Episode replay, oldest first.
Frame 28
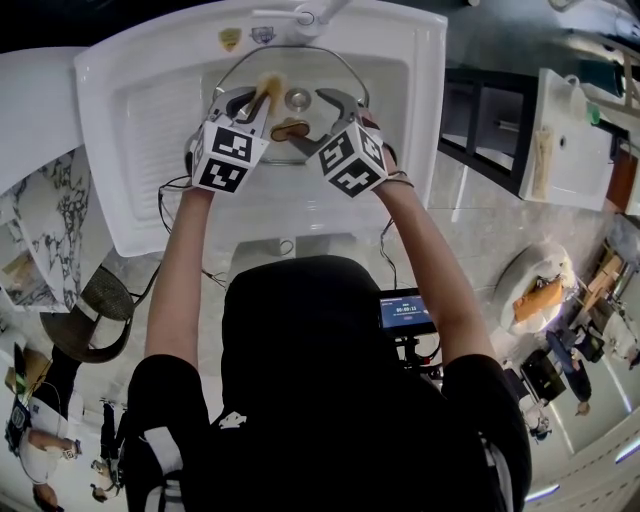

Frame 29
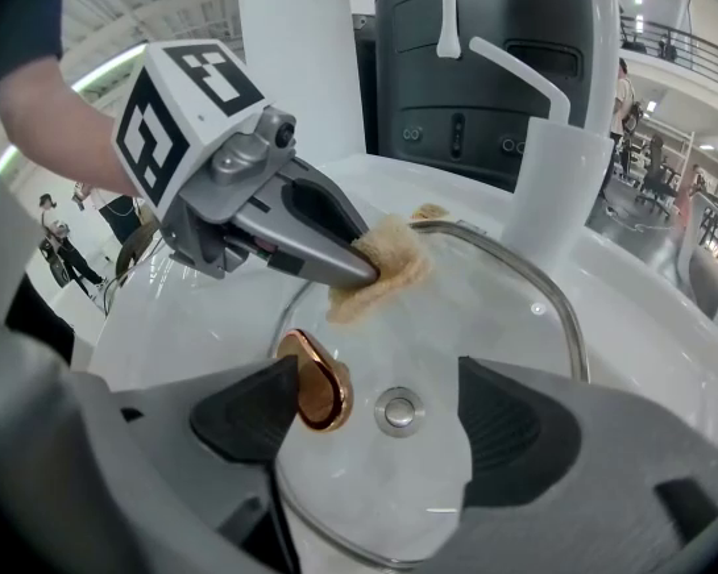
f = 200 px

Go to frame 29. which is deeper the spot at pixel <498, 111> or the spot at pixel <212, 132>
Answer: The spot at pixel <498, 111>
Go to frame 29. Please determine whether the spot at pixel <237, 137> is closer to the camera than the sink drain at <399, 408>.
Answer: Yes
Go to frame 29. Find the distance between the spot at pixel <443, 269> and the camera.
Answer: 18.5 cm
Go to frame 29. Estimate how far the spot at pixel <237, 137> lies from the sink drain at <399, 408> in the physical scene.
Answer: 30.7 cm
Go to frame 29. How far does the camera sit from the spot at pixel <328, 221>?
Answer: 15.6 cm
